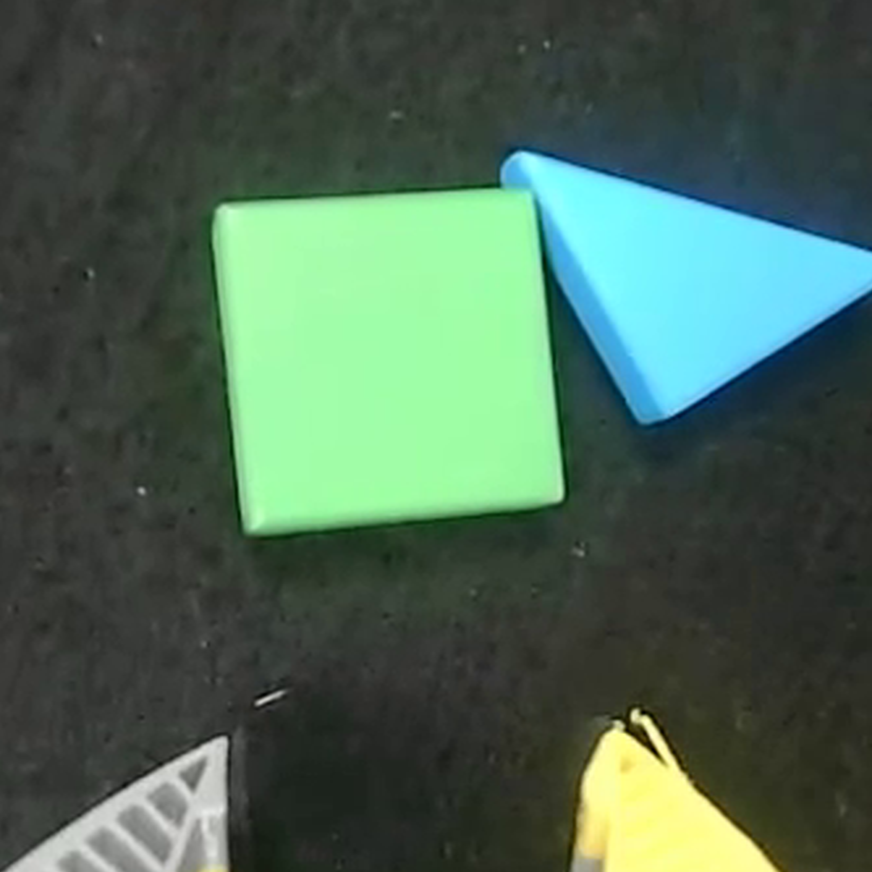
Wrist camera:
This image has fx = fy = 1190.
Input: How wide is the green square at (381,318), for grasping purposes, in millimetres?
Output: 37 millimetres
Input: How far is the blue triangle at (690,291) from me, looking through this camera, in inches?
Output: 5.5 inches
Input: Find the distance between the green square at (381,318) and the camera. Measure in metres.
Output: 0.133 metres
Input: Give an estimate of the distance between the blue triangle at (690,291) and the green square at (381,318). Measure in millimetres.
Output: 37 millimetres
